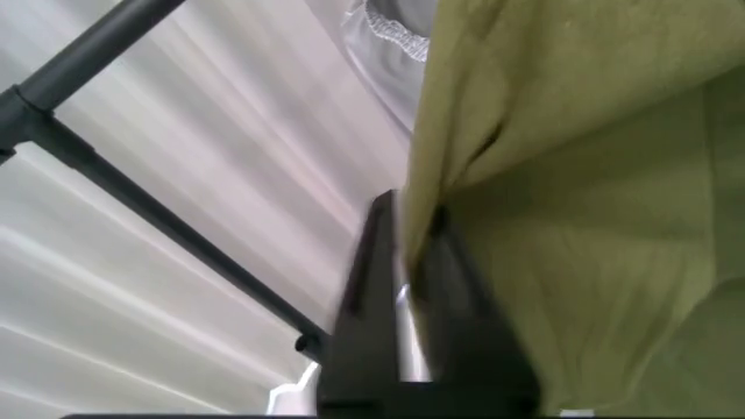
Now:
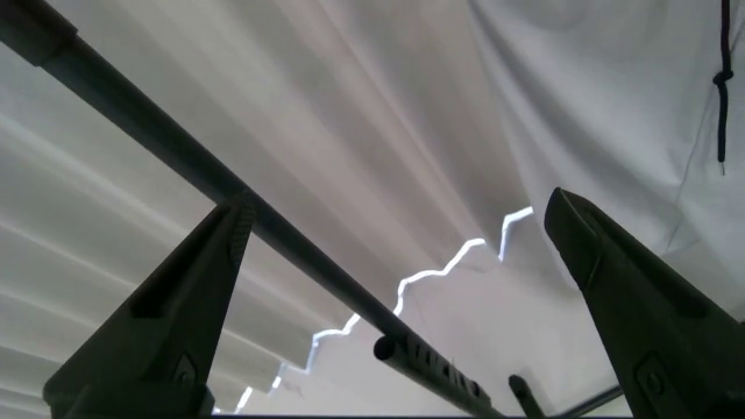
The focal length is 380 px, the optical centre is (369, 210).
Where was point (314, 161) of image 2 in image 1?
[256, 225]
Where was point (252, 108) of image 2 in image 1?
[198, 186]
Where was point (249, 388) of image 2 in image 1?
out of view
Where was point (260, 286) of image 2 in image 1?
[214, 349]
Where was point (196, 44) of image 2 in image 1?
[148, 139]
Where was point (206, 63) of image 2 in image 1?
[157, 153]
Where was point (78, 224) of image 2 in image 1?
[34, 305]
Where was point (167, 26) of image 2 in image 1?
[123, 127]
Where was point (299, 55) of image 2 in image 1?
[236, 140]
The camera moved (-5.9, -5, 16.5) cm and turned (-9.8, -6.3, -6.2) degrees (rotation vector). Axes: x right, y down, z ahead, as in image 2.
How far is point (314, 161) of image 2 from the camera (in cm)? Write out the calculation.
Match in image 1: (256, 225)
Lens distortion: small
With the camera's turn undone = (256, 225) rotated by (9.8, 6.3, 6.2) degrees = (302, 150)
Disparity in x = 302 − 314 = -12 px
Pixels from centre = 302 − 369 = -67 px
Depth = (focal length × move right − pixels from centre × move ahead) ÷ disparity = (380 × (-5.9) − (-67) × 16.5) ÷ (-12) = (-2242 − (-1105.5)) ÷ (-12) = -1136.5 ÷ (-12) = 94.7 cm
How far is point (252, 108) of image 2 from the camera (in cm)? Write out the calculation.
Match in image 1: (198, 186)
Lens distortion: small
With the camera's turn undone = (198, 186) rotated by (9.8, 6.3, 6.2) degrees = (249, 106)
Disparity in x = 249 − 252 = -3 px, too small to triangulate
Depth ≈ 81.5 cm
